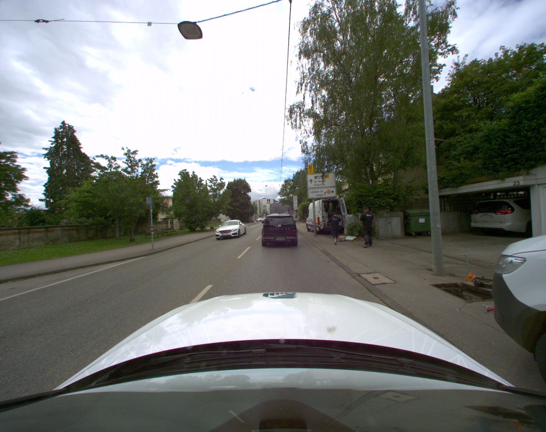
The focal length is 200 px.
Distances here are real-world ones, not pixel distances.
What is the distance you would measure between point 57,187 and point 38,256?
1434 inches

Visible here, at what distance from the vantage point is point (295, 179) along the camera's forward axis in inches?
2164

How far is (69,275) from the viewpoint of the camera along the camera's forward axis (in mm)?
6905

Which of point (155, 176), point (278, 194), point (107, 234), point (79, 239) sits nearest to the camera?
point (155, 176)

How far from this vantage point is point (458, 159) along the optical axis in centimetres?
1083

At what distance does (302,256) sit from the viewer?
25.7 feet

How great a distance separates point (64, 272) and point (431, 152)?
39.0 feet

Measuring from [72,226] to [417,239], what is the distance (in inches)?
922

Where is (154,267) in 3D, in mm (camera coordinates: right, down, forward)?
(-4053, 1731, 7086)

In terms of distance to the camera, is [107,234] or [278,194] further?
[278,194]

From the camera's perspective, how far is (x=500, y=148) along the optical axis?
8.57 m

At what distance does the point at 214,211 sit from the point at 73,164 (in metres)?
30.7

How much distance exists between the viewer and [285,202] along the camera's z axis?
184 feet

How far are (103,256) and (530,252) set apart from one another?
1303cm

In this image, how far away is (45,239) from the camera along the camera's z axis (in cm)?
1419

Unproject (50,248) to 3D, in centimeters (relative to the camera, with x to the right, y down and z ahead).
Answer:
(-1334, 195, 1259)

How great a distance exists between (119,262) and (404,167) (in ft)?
60.5

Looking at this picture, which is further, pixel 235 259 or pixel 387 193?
pixel 387 193

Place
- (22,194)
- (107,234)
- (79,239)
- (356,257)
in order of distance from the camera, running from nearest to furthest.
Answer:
(356,257), (79,239), (107,234), (22,194)

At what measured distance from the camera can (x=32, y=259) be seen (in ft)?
30.2

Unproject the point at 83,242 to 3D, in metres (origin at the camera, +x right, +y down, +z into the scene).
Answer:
(-14.45, 1.98, 15.96)

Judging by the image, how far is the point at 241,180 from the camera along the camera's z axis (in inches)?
2096

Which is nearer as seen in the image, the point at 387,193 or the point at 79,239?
the point at 387,193
